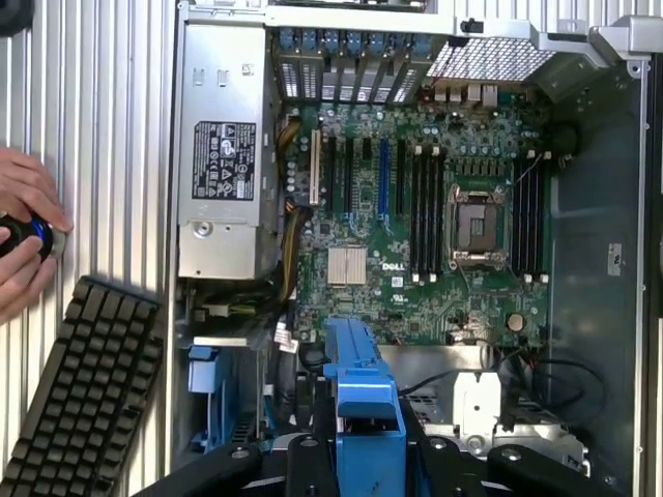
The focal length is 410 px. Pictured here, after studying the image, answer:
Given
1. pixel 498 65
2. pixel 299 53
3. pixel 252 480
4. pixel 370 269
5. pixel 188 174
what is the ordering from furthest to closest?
1. pixel 370 269
2. pixel 498 65
3. pixel 299 53
4. pixel 188 174
5. pixel 252 480

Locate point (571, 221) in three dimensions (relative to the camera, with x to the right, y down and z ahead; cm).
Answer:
(27.5, -3.7, 46.3)

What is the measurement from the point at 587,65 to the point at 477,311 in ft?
0.914

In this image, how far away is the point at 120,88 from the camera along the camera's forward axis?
49.2cm

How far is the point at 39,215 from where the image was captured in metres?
0.469

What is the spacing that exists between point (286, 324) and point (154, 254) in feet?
0.642

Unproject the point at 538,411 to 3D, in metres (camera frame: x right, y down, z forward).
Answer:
(0.229, 0.175, 0.446)

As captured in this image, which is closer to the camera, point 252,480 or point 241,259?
point 252,480

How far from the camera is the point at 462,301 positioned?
0.492 m

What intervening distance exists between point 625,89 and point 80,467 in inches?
27.06

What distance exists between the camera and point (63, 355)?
1.516 feet

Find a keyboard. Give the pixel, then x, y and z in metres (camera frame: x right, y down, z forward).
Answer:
(89,387), at (-0.278, 0.155, 0.465)

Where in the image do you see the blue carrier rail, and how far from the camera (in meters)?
(362, 399), 0.123 meters

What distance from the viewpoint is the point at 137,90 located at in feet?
1.618

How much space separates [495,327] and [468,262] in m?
0.089

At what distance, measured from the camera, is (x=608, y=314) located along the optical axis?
0.393 meters

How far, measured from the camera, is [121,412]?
465 mm

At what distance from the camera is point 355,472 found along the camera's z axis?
0.374 feet

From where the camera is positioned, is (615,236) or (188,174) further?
(615,236)
